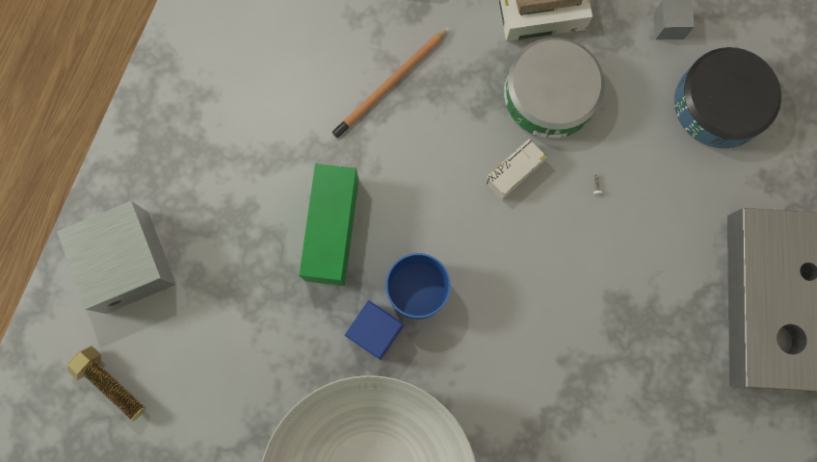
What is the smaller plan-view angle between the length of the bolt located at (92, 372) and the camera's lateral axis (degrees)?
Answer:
around 41 degrees
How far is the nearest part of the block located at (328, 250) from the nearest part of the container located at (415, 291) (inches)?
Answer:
around 1.4in
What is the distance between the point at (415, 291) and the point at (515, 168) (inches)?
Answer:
around 5.4in
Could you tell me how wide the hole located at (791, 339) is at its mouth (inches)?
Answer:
around 1.0in
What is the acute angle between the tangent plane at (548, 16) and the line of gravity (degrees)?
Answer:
around 90 degrees
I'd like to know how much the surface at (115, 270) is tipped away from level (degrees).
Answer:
around 0 degrees
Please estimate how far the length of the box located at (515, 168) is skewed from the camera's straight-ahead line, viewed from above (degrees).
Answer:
around 47 degrees
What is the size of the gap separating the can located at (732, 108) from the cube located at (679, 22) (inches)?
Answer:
around 1.1in
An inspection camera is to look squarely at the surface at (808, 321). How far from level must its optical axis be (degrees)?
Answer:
around 90 degrees
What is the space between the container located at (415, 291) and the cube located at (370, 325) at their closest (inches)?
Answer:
around 0.2in
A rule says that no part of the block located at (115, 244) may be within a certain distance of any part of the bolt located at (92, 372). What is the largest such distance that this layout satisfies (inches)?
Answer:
around 1.1in
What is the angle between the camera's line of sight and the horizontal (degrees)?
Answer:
around 80 degrees
